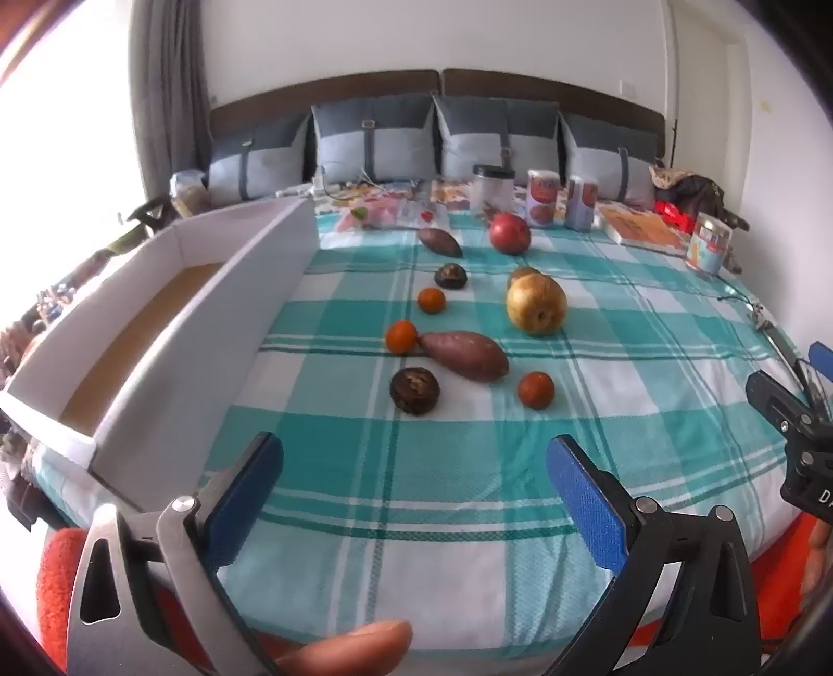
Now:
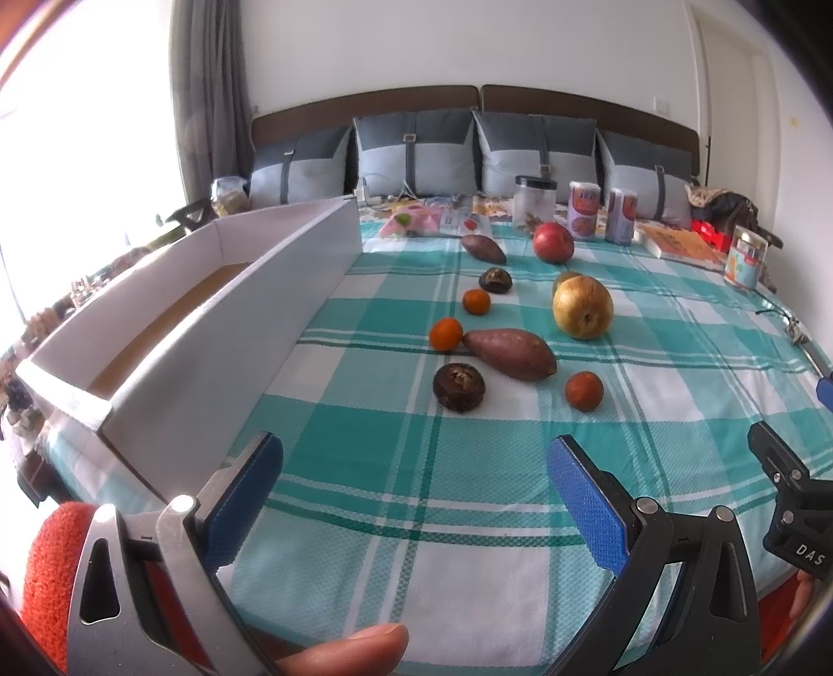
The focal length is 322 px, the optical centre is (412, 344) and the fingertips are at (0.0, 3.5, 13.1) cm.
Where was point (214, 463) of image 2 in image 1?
[192, 478]
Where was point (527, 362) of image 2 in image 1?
[479, 365]
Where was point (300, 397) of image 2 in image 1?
[266, 406]
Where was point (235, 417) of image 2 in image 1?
[207, 432]
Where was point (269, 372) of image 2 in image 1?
[236, 383]
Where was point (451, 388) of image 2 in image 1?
[407, 393]
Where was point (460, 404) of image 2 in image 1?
[416, 407]
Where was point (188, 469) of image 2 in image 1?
[168, 485]
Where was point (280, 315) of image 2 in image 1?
[241, 326]
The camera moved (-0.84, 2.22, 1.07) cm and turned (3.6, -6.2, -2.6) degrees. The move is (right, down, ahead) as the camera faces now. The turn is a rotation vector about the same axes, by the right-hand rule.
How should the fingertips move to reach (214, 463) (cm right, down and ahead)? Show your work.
In image 1: (192, 478)
Lens distortion: too large to triangulate
Estimated depth ≈ 19.8 cm
Right of the camera ≈ -15.0 cm
Down from the camera ≈ 9.0 cm
From the fingertips = (right, down, depth) - fingertips = (-15.0, 9.0, 19.8) - (0.0, 3.5, 13.1) = (-15.0, 5.5, 6.7) cm
Between the fingers? no
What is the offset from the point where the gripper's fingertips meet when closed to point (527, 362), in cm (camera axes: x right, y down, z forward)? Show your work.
In image 1: (479, 365)
Lens distortion: small
Without the rotation = (479, 365) rotated by (-3.6, 6.2, 2.6) degrees = (515, 390)
Parallax in y = 390 - 362 = 28 px
Pixels from centre = 390 - 344 = 46 px
Depth = (focal length × move down - pixels from centre × move ahead) / parallax = (322 × 2.22 - 46 × 1.07) / 28 = (714.84 - 49.22) / 28 = 665.62 / 28 = 23.8 cm
Right of the camera ≈ 8.9 cm
Down from the camera ≈ 1.4 cm
From the fingertips = (right, down, depth) - fingertips = (8.9, 1.4, 23.8) - (0.0, 3.5, 13.1) = (8.9, -2.1, 10.7) cm
Between the fingers? no
